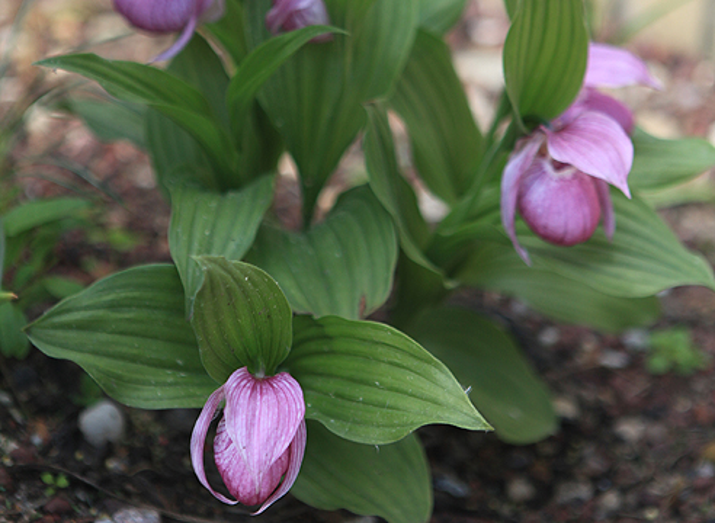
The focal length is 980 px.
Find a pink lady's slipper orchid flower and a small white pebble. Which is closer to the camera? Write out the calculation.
Pink lady's slipper orchid flower: pixel (577, 157), depth ≈ 40.5 cm
Small white pebble: pixel (102, 423), depth ≈ 45.5 cm
Depths: 40.5 < 45.5
Answer: pink lady's slipper orchid flower
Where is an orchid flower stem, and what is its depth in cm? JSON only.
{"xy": [480, 182], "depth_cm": 46.2}
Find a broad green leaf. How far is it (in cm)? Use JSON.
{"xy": [374, 381], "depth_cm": 39.1}
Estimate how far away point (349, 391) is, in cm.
39.6
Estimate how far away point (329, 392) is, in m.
0.40
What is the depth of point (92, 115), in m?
0.53
